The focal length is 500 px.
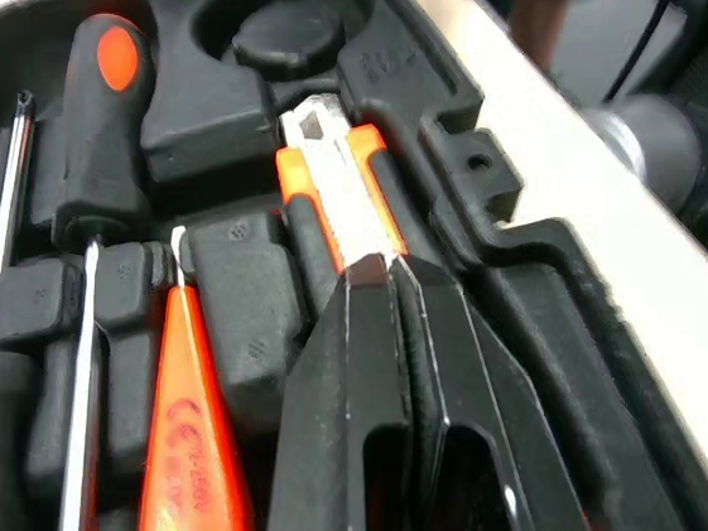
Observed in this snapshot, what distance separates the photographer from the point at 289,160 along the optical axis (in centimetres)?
12.4

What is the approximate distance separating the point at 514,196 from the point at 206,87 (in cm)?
9.2

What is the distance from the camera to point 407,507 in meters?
0.07

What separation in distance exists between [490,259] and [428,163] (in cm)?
3.1

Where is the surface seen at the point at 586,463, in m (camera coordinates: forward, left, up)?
(0.076, -0.037, -0.031)

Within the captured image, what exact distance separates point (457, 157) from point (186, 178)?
0.07m

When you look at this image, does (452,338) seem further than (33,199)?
No

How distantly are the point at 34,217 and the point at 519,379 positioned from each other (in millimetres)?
127

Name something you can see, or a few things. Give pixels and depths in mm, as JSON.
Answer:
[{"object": "orange utility knife", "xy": [336, 162], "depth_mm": 124}]

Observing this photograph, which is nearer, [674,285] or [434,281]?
[434,281]

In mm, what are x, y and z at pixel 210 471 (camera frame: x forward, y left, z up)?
(84, 25, -35)

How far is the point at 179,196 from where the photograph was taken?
136 millimetres

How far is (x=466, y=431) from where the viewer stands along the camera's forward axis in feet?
0.19

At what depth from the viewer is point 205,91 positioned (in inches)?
5.54

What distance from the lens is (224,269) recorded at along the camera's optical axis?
0.11 metres

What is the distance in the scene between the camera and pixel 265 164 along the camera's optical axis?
0.447 feet

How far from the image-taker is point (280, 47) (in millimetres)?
159

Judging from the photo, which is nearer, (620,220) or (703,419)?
(703,419)
